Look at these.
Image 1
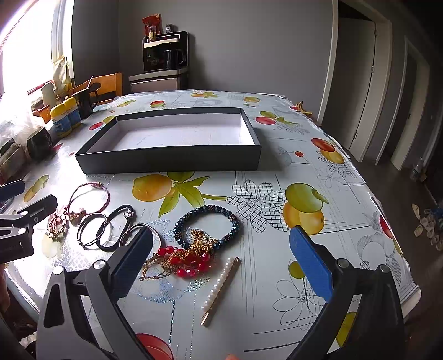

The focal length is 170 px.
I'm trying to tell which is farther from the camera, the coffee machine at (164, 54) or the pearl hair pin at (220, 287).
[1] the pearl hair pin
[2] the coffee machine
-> 2
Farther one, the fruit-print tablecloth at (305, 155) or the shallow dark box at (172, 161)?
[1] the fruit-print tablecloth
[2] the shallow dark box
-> 1
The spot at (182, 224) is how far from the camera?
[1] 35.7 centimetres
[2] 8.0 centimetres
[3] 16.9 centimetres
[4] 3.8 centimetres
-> 3
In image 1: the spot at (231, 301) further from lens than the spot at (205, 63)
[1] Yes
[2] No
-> 2
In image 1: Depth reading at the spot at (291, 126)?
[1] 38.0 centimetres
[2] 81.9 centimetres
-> 1
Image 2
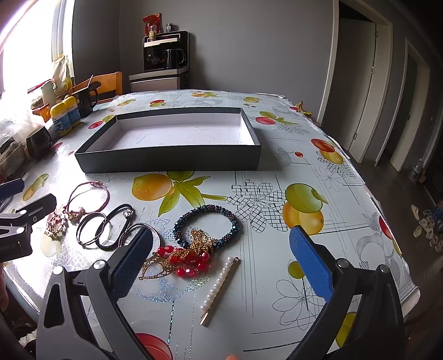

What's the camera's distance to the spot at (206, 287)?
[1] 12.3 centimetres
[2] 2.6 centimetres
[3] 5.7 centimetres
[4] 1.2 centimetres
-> 1
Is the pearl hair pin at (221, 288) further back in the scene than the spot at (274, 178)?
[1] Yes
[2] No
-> 2
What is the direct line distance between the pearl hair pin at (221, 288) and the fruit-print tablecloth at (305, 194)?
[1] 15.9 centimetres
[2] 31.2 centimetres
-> 1
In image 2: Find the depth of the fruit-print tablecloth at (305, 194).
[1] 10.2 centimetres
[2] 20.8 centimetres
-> 2
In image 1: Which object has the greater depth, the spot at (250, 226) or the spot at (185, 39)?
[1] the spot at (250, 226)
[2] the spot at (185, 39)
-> 2
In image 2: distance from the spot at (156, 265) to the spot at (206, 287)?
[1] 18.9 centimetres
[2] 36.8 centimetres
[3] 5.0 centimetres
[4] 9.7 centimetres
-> 3
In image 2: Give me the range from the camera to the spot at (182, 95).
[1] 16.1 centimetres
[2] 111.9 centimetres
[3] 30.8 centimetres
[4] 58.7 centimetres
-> 4
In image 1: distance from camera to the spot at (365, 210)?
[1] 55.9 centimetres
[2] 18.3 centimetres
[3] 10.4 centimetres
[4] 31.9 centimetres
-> 2
